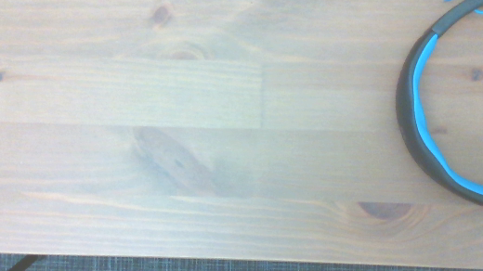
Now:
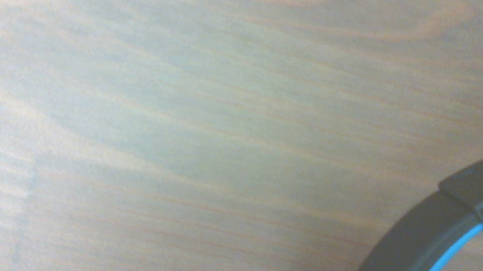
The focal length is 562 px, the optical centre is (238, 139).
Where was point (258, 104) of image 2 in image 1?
[342, 24]
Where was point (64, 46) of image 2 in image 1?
[263, 21]
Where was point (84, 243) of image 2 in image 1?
[287, 94]
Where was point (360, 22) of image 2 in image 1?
out of view
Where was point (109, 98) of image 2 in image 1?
[283, 36]
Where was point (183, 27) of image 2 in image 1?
[305, 2]
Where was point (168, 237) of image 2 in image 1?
[318, 85]
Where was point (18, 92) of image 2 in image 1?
[250, 42]
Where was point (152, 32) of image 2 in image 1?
[294, 7]
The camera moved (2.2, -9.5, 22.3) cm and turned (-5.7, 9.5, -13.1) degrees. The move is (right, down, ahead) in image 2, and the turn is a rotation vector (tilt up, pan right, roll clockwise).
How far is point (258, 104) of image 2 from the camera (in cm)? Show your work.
Same point in image 1: (342, 24)
Lens distortion: small
Corrected for the turn = (342, 24) rotated by (5.7, -9.5, 13.1) degrees = (279, -16)
Parallax in y = -16 − 104 = -120 px
Pixels from centre = -16 − 139 = -155 px
Depth = (focal length × move down − pixels from centre × move ahead) / parallax = (562 × (-9.5) − (-155) × 22.3) / (-120) = (-5339 − (-3456.5)) / (-120) = -1882.5 / (-120) = 15.7 cm
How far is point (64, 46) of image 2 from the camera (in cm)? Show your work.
Same point in image 1: (263, 21)
Lens distortion: small
Corrected for the turn = (263, 21) rotated by (5.7, -9.5, 13.1) degrees = (203, -41)
Parallax in x = 203 − 64 = 139 px
Pixels from centre = 203 − 238 = -35 px
Depth = (focal length × move right − pixels from centre × move ahead) / parallax = (562 × 2.2 − (-35) × 22.3) / 139 = (1236.4 − (-780.5)) / 139 = 2016.9 / 139 = 14.5 cm
